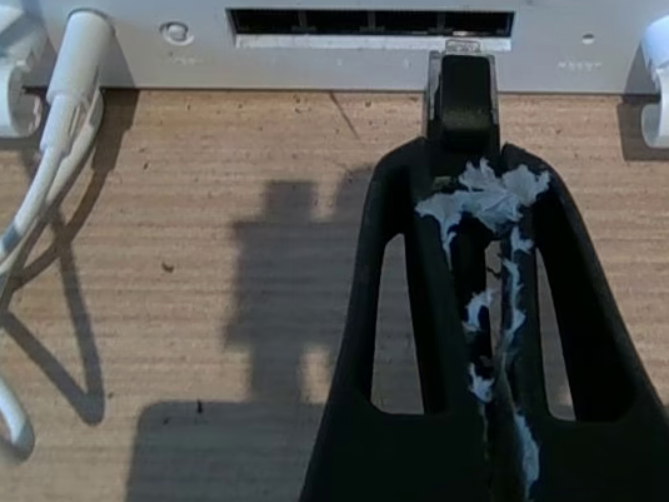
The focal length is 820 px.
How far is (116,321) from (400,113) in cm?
7.0

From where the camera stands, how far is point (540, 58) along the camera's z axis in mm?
158

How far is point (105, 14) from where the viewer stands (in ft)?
0.508

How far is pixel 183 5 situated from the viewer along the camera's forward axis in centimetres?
15.1

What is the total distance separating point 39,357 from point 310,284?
5.2 centimetres

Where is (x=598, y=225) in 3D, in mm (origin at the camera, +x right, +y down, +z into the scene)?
(52, -5, 156)

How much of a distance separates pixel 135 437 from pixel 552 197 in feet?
0.277

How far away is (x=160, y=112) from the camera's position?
17.5cm

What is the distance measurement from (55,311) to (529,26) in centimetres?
10.5

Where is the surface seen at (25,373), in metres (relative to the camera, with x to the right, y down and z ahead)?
(-0.057, 0.022, 0.155)

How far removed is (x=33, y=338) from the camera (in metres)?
0.158

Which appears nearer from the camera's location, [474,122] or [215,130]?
[474,122]

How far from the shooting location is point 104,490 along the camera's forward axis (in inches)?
5.69

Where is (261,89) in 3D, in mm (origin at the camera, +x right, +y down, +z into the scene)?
(-15, -35, 176)

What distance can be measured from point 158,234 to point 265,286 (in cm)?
2.5

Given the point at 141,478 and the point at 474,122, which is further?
the point at 141,478

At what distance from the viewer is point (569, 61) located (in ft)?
0.518

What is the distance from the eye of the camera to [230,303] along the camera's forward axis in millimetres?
156

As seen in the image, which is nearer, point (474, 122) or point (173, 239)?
point (474, 122)

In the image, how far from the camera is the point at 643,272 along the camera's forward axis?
151mm

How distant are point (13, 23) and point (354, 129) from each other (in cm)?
6.8
